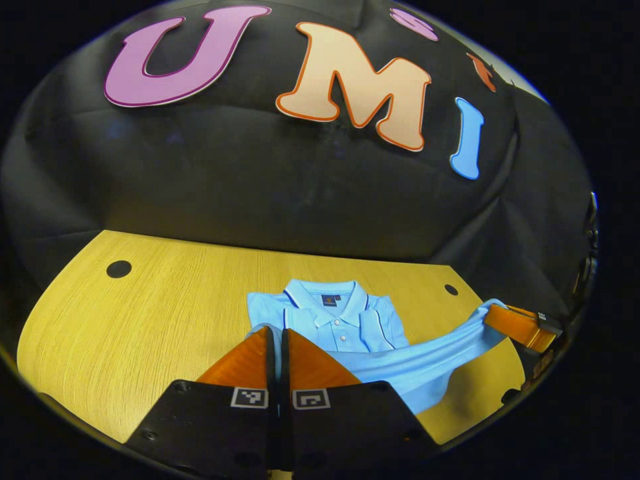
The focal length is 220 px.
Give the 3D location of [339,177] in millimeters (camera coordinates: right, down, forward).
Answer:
(39, -134, 387)

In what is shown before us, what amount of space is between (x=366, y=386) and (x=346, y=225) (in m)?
0.41

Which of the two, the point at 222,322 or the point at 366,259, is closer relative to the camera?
the point at 222,322

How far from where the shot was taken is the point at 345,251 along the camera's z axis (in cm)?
51.6

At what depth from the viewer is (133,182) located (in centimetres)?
26.5

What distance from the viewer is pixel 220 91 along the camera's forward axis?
0.23m

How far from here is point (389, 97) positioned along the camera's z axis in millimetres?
310

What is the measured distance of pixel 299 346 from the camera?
0.11 m

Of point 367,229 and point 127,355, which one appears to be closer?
point 127,355

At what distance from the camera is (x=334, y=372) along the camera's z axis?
87 mm

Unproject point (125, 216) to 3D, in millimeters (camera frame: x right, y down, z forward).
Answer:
(-393, -60, 300)

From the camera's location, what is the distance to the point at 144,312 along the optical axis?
8.28 inches

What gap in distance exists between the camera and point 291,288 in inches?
14.05

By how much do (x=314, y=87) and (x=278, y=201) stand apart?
0.825 feet

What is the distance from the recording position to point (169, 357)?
0.17 metres

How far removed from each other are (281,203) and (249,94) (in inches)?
9.21

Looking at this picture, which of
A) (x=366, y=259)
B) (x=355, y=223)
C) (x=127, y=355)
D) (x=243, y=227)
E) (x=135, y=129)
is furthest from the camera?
(x=366, y=259)

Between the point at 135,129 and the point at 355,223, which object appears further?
the point at 355,223

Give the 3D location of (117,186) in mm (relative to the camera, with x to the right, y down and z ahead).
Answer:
(-376, -123, 253)

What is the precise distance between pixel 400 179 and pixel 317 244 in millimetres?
249

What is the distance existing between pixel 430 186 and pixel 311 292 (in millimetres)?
393

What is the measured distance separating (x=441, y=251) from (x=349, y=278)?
1.245ft

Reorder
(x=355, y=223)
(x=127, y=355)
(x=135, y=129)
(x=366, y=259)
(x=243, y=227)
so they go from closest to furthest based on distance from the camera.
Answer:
(x=127, y=355), (x=135, y=129), (x=243, y=227), (x=355, y=223), (x=366, y=259)
